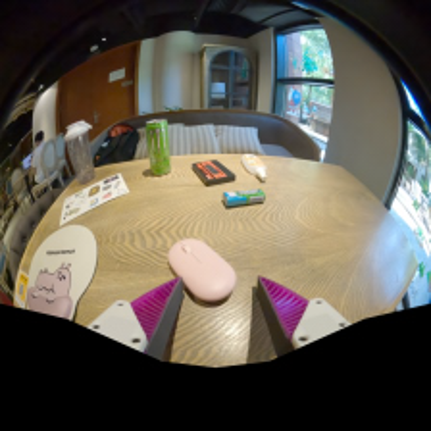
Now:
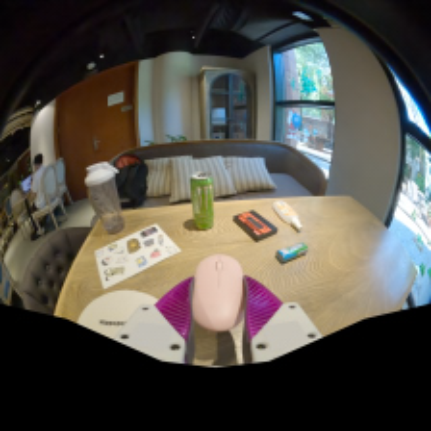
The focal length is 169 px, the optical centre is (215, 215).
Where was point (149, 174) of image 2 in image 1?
[139, 141]
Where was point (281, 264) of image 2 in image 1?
[226, 208]
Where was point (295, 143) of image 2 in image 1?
[294, 119]
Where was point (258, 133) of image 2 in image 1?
[258, 108]
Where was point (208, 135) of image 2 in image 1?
[207, 108]
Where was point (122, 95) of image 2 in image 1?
[123, 71]
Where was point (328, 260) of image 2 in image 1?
[292, 214]
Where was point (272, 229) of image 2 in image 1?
[228, 176]
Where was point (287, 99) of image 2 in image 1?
[289, 76]
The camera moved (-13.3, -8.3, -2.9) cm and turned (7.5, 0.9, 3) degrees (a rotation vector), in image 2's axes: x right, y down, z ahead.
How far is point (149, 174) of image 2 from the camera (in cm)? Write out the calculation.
Same point in image 1: (139, 141)
Lens distortion: too large to triangulate
Estimated depth ≈ 130.8 cm
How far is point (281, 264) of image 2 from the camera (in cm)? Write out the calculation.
Same point in image 1: (226, 208)
Lens distortion: too large to triangulate
Estimated depth ≈ 35.1 cm
